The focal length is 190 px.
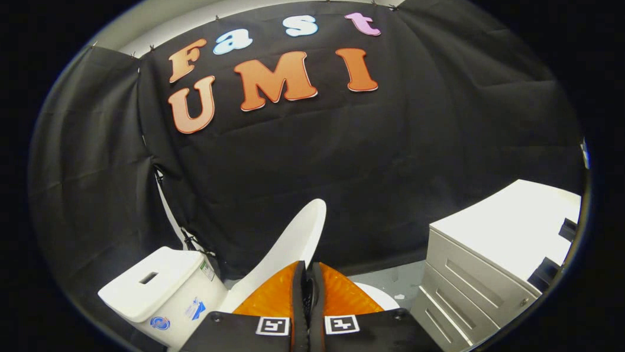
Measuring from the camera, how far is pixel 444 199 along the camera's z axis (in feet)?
3.364

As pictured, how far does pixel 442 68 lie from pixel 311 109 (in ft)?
3.091

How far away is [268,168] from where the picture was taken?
38.96 inches

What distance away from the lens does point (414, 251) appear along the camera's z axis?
1.119 metres

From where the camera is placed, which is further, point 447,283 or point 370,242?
point 370,242

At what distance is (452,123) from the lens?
0.913 meters

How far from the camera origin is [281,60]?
0.839 m

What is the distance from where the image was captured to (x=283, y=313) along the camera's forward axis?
0.224ft

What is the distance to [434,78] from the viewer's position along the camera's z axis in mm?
855

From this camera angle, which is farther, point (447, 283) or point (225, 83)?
point (225, 83)

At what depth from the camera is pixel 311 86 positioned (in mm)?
882

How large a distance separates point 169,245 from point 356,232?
148.6 centimetres

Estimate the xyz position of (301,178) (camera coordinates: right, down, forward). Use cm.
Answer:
(-5.6, 1.4, 99.8)

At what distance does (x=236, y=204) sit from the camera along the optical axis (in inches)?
41.34

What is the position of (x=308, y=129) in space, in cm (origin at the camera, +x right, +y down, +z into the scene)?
(-2.0, -27.2, 94.1)

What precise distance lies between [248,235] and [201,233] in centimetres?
47.4

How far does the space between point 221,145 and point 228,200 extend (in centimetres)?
37.3

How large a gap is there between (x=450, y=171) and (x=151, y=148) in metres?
2.067

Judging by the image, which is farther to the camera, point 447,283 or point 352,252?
point 352,252

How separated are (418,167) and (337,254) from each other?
787mm

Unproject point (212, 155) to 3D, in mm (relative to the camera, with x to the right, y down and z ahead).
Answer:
(-570, -141, 980)
